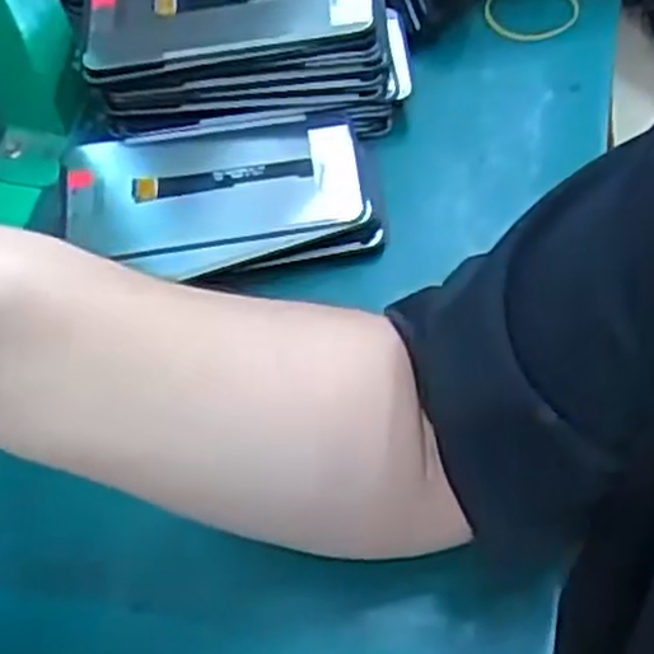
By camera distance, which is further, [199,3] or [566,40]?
[566,40]

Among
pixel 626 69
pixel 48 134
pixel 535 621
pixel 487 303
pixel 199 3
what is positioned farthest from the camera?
pixel 626 69

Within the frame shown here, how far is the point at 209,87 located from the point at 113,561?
0.25 meters

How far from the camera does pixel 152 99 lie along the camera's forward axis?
20.30 inches

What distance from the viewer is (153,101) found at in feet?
1.69

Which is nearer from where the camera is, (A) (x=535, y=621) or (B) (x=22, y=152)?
(A) (x=535, y=621)

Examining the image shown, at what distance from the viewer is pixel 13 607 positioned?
1.431ft

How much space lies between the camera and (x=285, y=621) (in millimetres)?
418

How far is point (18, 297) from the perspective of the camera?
0.23 metres

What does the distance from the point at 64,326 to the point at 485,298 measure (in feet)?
0.48

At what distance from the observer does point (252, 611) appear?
0.42m

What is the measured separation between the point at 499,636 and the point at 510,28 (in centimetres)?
36.7

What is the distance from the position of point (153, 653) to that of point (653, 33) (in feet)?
1.67

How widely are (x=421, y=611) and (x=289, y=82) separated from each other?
28.2 cm

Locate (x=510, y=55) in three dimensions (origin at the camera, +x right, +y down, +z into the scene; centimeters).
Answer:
(11.6, -17.1, 56.6)

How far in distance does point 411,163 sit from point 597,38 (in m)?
0.16

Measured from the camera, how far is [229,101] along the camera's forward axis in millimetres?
516

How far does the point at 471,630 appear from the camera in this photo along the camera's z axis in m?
0.42

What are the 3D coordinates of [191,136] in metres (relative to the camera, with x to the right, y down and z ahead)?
(-0.076, -0.108, 0.525)

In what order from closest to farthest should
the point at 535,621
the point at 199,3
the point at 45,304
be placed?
the point at 45,304 → the point at 535,621 → the point at 199,3

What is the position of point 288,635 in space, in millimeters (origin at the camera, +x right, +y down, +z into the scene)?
(-16, 133, 416)

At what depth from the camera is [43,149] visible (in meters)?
0.55

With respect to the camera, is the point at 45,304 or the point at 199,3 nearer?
the point at 45,304
